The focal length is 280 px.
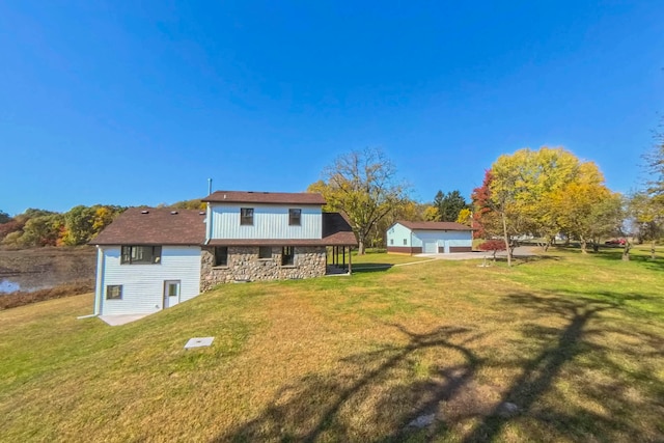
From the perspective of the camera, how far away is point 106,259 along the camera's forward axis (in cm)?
1608

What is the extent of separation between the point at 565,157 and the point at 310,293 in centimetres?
3927

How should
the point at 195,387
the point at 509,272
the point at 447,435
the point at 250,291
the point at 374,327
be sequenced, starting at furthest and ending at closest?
the point at 509,272 → the point at 250,291 → the point at 374,327 → the point at 195,387 → the point at 447,435

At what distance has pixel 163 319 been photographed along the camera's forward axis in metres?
11.3

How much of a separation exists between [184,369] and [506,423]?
218 inches

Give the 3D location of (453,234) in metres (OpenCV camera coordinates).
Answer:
(15.15, 1.68, 35.16)

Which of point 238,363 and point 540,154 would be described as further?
point 540,154

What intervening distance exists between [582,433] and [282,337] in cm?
556

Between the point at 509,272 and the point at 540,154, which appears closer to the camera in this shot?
the point at 509,272

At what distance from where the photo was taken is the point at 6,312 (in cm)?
1936

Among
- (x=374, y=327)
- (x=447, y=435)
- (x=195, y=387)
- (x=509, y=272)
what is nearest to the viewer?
(x=447, y=435)

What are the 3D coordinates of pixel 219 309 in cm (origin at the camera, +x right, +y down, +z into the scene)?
(-418, 328, 1051)

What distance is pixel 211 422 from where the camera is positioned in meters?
3.92

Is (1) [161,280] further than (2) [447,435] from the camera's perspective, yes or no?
Yes

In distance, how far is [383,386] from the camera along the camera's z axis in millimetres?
4508

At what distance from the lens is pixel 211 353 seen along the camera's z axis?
6.30 m

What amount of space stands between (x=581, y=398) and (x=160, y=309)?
1853 centimetres

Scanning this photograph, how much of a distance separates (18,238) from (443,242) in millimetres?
83739

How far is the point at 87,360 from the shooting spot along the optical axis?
7578 mm

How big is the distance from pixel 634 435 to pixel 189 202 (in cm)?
8501

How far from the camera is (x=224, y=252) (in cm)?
1700

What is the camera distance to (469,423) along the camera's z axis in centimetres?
353

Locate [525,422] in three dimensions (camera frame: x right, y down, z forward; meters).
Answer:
(2.41, 2.51, 3.52)
